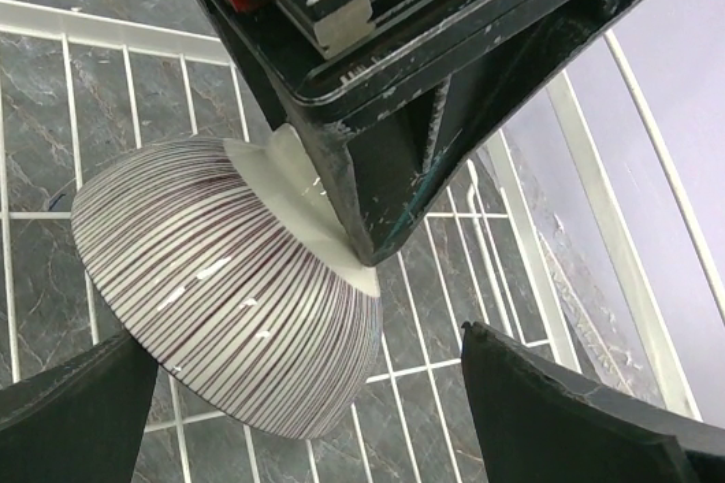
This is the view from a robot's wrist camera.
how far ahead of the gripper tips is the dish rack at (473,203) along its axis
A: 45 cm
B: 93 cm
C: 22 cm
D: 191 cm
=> C
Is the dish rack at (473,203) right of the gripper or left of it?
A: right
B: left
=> A
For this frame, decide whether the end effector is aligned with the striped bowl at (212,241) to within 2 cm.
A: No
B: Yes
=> A
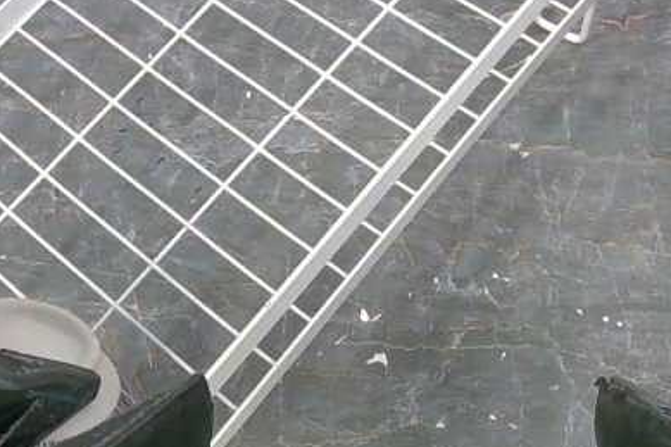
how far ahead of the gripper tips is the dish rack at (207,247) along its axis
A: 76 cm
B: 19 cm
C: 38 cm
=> B
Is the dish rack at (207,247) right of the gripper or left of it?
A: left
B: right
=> A
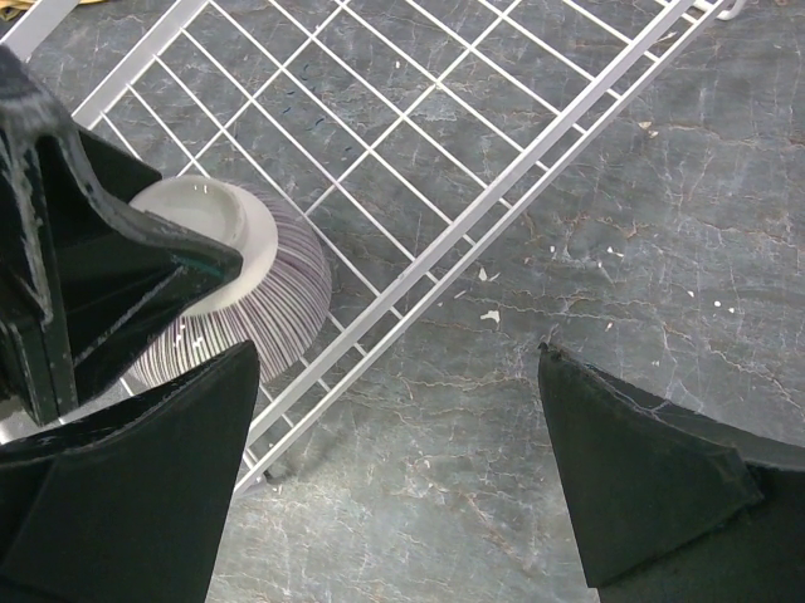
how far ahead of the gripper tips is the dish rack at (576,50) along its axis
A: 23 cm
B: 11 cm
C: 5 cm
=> A
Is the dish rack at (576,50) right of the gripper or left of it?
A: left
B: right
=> B
